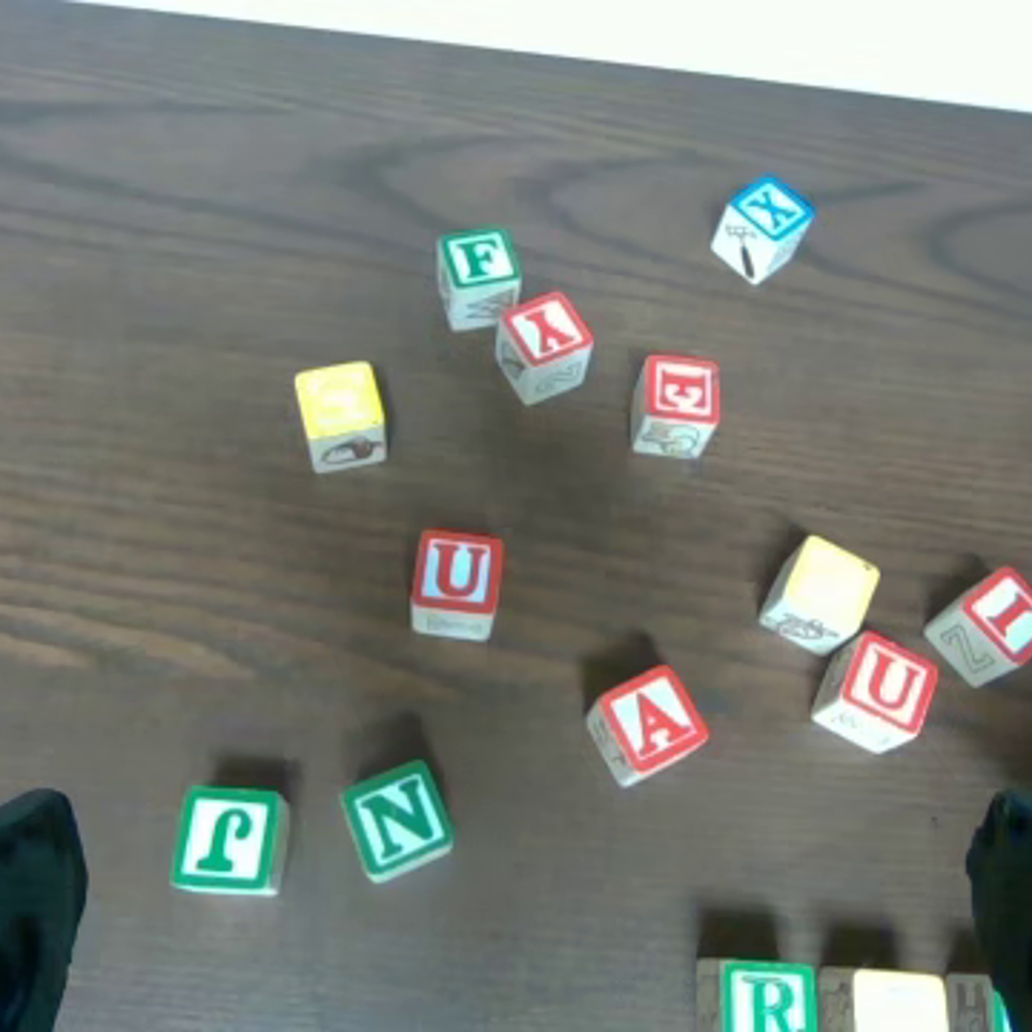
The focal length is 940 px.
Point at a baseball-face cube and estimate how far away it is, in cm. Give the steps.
Location: (543, 345)
Edge pixels: (526, 305), (560, 390)
Size in the image = sqrt((560 - 526)**2 + (390 - 305)**2) = 92 px
Real size ~ 3.8 cm
Distance from the camera = focal length * real size / size in the image = 940 * 3.8 / 92 = 38.8 cm
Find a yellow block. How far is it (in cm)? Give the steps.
Location: (336, 391)
Edge pixels: (302, 407), (375, 392)
Size in the image = sqrt((375 - 302)**2 + (407 - 392)**2) = 75 px
Real size ~ 2.9 cm
Distance from the camera = focal length * real size / size in the image = 940 * 2.9 / 75 = 36.3 cm
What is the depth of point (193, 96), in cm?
46.2
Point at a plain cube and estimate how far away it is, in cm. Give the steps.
Location: (815, 606)
Edge pixels: (797, 644), (843, 552)
Size in the image = sqrt((843 - 797)**2 + (644 - 552)**2) = 103 px
Real size ~ 4.0 cm
Distance from the camera = focal length * real size / size in the image = 940 * 4.0 / 103 = 36.5 cm
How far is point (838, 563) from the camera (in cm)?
35.1
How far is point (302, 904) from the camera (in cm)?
31.2
